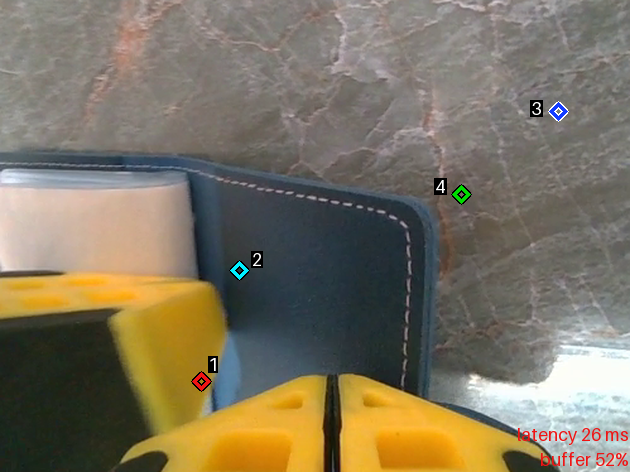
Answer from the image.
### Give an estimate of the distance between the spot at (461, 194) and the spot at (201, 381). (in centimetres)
6.9 cm.

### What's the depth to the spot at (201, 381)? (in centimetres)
11.0 cm.

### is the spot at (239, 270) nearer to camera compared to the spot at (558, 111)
No.

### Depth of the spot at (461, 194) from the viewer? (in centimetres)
10.5 cm.

